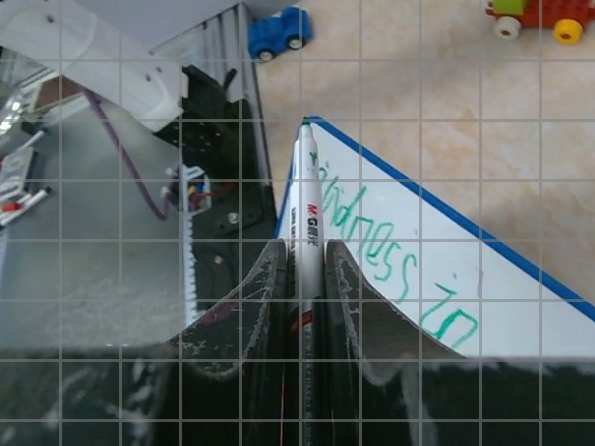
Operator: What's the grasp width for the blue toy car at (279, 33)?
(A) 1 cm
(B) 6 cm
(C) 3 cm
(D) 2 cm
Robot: (B)
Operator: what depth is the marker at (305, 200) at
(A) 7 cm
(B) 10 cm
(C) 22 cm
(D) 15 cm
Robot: (D)
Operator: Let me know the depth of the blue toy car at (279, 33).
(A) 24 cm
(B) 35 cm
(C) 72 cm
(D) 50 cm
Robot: (C)
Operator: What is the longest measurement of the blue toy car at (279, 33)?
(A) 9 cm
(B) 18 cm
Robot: (A)
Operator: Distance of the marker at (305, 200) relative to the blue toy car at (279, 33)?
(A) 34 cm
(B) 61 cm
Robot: (B)
